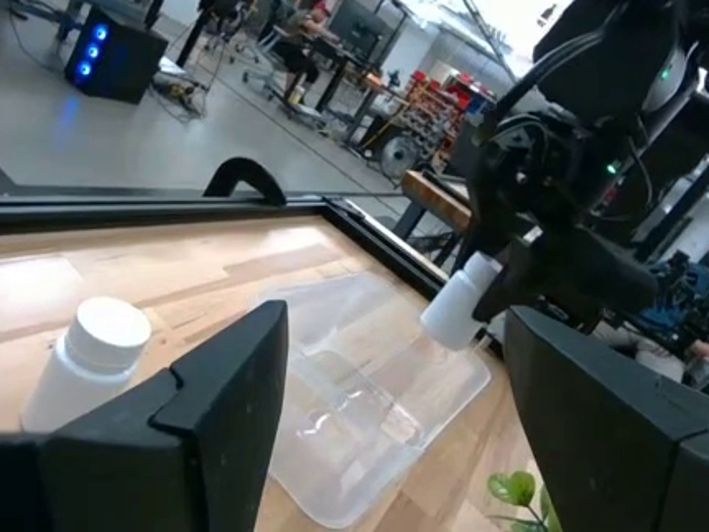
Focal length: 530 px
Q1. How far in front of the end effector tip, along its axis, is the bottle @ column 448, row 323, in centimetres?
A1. Roughly 25.5 centimetres.

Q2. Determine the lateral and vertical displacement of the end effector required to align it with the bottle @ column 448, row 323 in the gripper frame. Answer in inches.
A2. Right by 2.3 inches and down by 5.4 inches.

